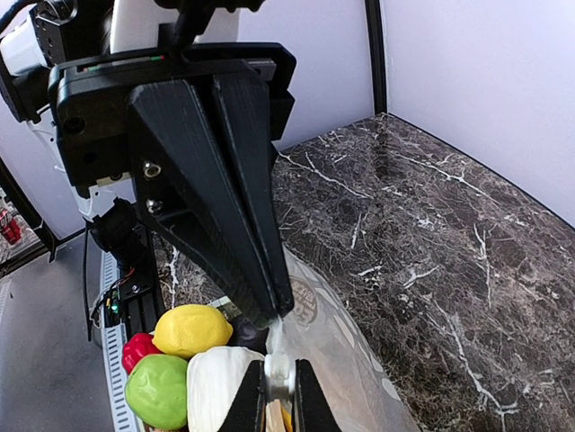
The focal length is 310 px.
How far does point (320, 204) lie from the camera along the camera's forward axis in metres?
0.59

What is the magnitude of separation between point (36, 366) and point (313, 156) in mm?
755

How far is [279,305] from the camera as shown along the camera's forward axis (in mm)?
86

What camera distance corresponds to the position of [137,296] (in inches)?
19.48

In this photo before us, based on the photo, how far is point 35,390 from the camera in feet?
1.21

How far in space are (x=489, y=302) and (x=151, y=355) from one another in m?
0.44

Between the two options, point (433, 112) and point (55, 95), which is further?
point (433, 112)

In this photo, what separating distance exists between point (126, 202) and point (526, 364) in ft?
2.19

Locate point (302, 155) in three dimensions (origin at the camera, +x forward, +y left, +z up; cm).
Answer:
(73.5, -5.6, 14.9)

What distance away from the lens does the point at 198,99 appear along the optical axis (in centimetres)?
8.8

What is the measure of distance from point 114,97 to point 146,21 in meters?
0.03

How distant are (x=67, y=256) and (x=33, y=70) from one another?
482mm

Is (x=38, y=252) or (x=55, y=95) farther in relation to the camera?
(x=38, y=252)

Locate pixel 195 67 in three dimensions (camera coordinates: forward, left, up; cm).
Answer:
(9.5, 2.9, 5.1)

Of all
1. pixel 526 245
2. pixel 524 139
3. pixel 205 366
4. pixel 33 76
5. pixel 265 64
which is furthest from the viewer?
pixel 524 139

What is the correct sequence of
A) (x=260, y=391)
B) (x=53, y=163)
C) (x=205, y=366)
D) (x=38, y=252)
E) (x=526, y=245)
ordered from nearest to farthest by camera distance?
(x=260, y=391) < (x=205, y=366) < (x=526, y=245) < (x=53, y=163) < (x=38, y=252)

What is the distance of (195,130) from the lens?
8.6 cm

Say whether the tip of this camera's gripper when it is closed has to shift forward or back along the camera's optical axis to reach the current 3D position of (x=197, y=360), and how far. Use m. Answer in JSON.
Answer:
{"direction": "forward", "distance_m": 0.141}

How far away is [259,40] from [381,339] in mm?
657

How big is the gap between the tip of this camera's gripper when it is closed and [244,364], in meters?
0.15

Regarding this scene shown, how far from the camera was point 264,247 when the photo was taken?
8.7cm

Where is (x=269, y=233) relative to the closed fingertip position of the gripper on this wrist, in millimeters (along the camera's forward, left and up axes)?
(-5, 3, 47)

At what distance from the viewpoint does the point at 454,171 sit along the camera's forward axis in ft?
1.92

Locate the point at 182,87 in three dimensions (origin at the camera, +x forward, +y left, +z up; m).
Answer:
(0.087, 0.030, 0.040)

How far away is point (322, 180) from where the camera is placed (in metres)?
0.64

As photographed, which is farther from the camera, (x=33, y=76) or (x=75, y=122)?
(x=33, y=76)

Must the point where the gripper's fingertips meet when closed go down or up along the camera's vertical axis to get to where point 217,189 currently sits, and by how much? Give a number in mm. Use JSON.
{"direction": "up", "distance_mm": 60}
